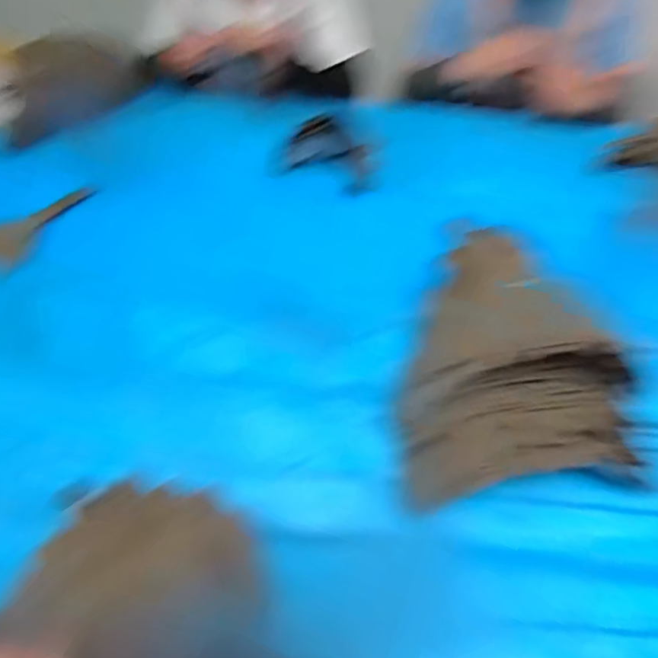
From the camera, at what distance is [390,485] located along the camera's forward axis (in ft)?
1.29

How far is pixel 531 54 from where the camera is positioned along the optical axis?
916 mm

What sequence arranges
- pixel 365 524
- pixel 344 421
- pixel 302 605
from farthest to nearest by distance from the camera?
pixel 344 421 > pixel 365 524 > pixel 302 605

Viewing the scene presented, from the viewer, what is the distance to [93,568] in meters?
0.26

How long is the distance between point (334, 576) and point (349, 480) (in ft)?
0.29

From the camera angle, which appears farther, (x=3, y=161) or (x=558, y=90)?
(x=558, y=90)

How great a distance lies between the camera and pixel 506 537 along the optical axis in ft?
1.18

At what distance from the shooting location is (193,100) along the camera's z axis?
946 mm

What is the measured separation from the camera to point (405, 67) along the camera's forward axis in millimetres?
1138

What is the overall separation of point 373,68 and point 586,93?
1.471ft

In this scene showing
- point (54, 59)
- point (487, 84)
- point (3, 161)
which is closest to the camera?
point (3, 161)

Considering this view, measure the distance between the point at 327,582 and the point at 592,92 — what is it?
107.5 cm

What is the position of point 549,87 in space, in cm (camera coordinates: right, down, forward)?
(42.2, -46.0, 94.8)

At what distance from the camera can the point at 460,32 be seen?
1116 mm

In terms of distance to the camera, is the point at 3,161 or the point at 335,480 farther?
the point at 3,161

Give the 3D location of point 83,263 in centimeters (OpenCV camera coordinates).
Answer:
(-29.9, -7.9, 59.0)

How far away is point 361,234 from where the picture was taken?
79.3 cm

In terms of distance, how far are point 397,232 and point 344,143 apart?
163mm

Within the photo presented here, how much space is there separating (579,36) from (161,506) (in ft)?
3.73

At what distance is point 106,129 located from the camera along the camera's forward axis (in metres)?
0.84

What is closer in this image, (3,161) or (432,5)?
(3,161)

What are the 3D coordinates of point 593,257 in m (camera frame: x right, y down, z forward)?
(0.417, -0.111, 0.772)

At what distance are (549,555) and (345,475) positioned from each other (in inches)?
6.52
